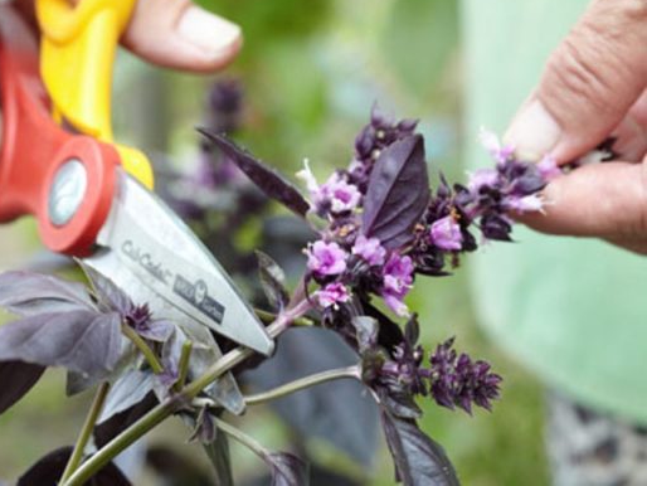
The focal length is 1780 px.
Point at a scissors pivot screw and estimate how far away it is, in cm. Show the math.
Position in the image: (67, 192)
Edge pixels: (57, 226), (77, 159)
Span in the image = sqrt((77 - 57)^2 + (226 - 159)^2) = 70 px
Actual span: about 1.9 cm
Depth = focal length * actual span / span in the image = 1780 * 1.9 / 70 = 48.3 cm
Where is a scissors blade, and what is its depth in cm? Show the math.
Position in the image: (178, 265)
Edge pixels: (113, 202), (267, 354)
Span in the image = sqrt((267 - 113)^2 + (354 - 202)^2) = 216 px
Actual span: about 5.4 cm
Depth = focal length * actual span / span in the image = 1780 * 5.4 / 216 = 44.5 cm
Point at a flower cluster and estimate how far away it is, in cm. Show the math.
Position in the image: (432, 228)
Edge pixels: (306, 253), (555, 168)
Span in the image = sqrt((555 - 306)^2 + (253 - 168)^2) = 263 px
Actual span: about 6.0 cm
Depth = focal length * actual span / span in the image = 1780 * 6.0 / 263 = 40.6 cm
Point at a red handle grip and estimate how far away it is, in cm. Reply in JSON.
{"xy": [38, 147], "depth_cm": 52.6}
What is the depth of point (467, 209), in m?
0.422
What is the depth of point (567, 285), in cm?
65.0
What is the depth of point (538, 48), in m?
0.635
